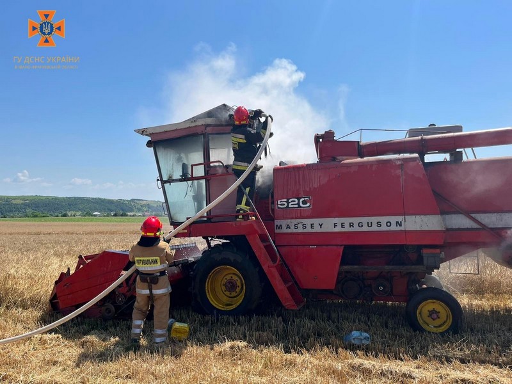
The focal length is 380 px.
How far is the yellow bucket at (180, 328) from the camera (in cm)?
475.8
